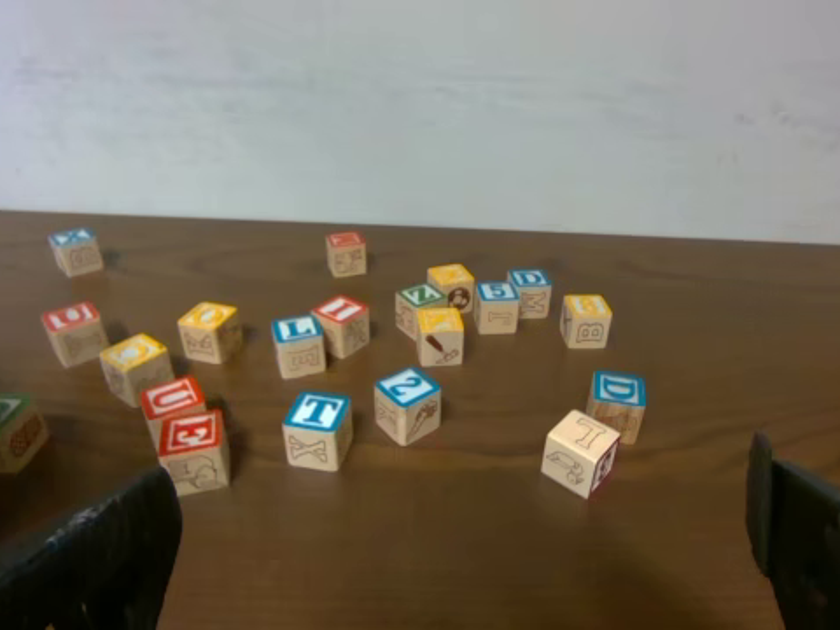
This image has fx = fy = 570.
(1) Side of the yellow-faced cube near (587, 312) with respect to the end effector: left or right?
Solution: Right.
(2) how much do we shift the wrist sideways to center the fingers on the ball block near (317, 431)
Use metres.
Solution: Left: 0.076 metres.
(3) How much distance separates the camera from the yellow-faced cube near (587, 312) (metres)?
Solution: Approx. 0.424 metres.
(4) Forward distance along the tool axis, fingertips to the ball block near (317, 431) (metres)?
Solution: Approx. 0.177 metres.
